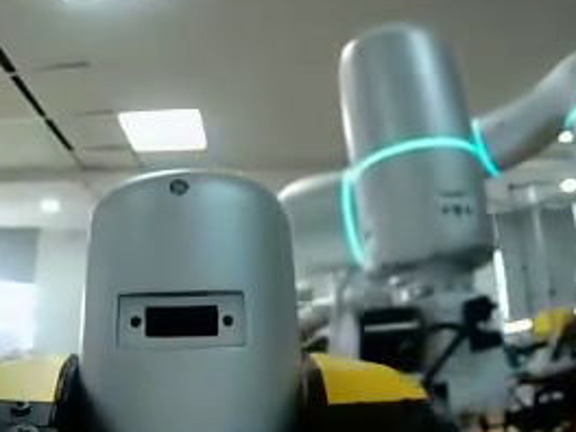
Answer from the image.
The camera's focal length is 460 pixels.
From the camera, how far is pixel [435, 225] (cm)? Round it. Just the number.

28

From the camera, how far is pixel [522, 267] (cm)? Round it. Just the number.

446

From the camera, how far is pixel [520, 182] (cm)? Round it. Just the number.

456

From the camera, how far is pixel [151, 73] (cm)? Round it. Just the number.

272

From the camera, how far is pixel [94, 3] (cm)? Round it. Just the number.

205

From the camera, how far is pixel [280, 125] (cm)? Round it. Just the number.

352

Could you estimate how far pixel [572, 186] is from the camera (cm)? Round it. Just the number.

465

